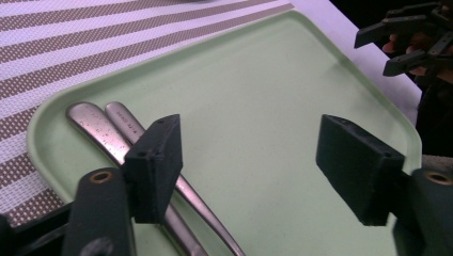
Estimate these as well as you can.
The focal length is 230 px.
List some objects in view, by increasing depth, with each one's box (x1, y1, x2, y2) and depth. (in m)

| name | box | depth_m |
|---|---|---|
| silver metal utensil | [66, 102, 207, 256] | 0.135 |
| silver metal utensil | [105, 101, 245, 256] | 0.143 |
| striped placemat | [0, 0, 293, 225] | 0.152 |
| green tray | [27, 11, 421, 256] | 0.215 |

